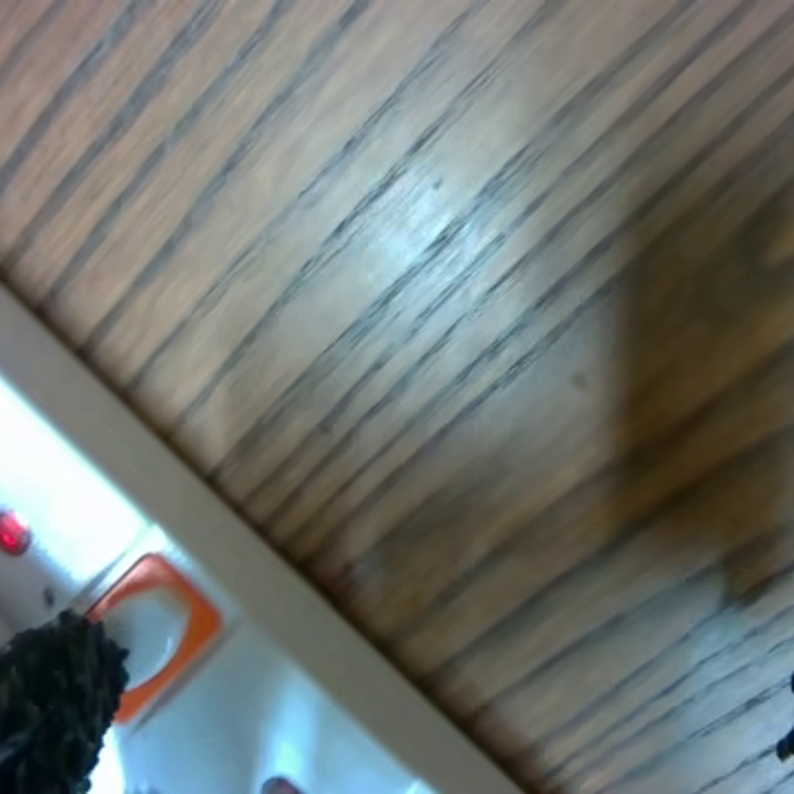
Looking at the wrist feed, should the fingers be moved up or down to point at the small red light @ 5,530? up
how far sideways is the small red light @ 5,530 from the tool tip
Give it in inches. left 2.5
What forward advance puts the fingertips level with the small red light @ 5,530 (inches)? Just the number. 0.4
